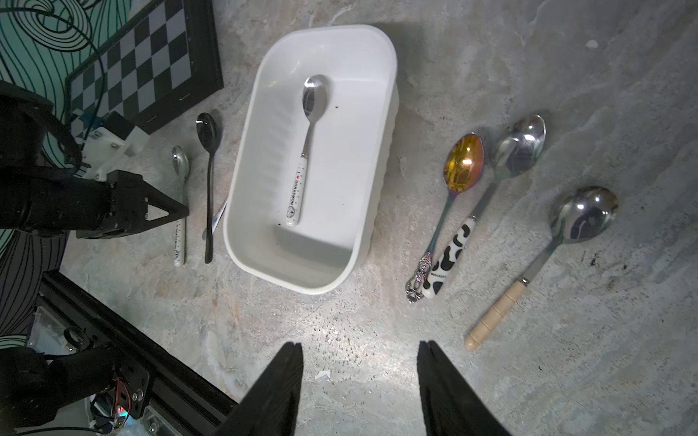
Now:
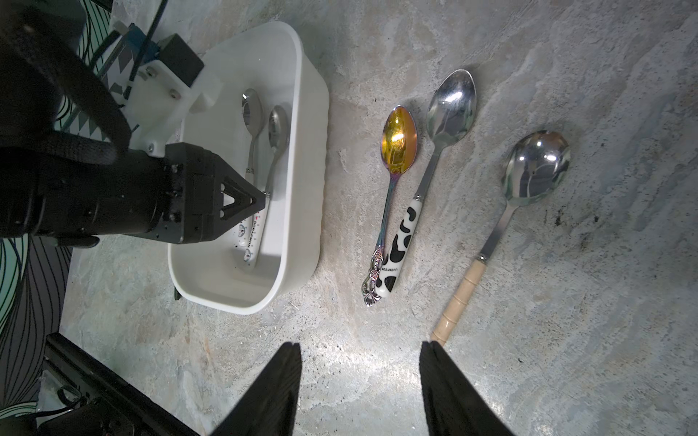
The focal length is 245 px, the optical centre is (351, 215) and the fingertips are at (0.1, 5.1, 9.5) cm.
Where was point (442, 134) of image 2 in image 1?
[505, 167]
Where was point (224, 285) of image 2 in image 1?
[269, 259]
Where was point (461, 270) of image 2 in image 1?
[501, 287]
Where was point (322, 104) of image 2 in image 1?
[394, 111]
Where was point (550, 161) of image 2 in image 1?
[603, 214]
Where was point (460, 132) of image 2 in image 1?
[524, 170]
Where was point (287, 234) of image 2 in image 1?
[360, 231]
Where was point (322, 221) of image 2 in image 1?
[375, 219]
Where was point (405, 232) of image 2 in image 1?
[457, 246]
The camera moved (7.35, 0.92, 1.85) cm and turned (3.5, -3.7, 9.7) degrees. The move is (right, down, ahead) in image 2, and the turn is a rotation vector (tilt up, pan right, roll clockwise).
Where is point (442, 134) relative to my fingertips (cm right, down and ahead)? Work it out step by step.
In image 1: (505, 167)
Lens distortion: small
Without the rotation = (505, 167) rotated by (-3.5, 3.7, -9.7) degrees = (516, 153)
Parallax in x = 516 - 442 = 74 px
Pixels from centre = 516 - 351 = 165 px
Depth = (focal length × move right - pixels from centre × move ahead) / parallax = (245 × 7.35 - 165 × 1.85) / 74 = (1800.75 - 305.25) / 74 = 1495.5 / 74 = 20.2 cm
Right of the camera ≈ 7.5 cm
Down from the camera ≈ -6.3 cm
Offset = (right, down, depth) - fingertips = (7.5, -6.3, 20.2) - (0.1, 5.1, 9.5) = (7.4, -11.4, 10.7) cm
Between the fingers? no
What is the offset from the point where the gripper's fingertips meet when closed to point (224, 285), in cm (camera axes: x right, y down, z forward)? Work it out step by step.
In image 1: (269, 259)
Lens distortion: small
Without the rotation = (269, 259) rotated by (-3.5, 3.7, -9.7) degrees = (295, 286)
Parallax in x = 295 - 224 = 71 px
Pixels from centre = 295 - 351 = -56 px
Depth = (focal length × move right - pixels from centre × move ahead) / parallax = (245 × 7.35 - (-56) × 1.85) / 71 = (1800.75 - (-103.6)) / 71 = 1904.35 / 71 = 26.8 cm
Right of the camera ≈ -14.0 cm
Down from the camera ≈ 7.1 cm
Offset = (right, down, depth) - fingertips = (-14.0, 7.1, 26.8) - (0.1, 5.1, 9.5) = (-14.1, 2.0, 17.3) cm
Between the fingers? no
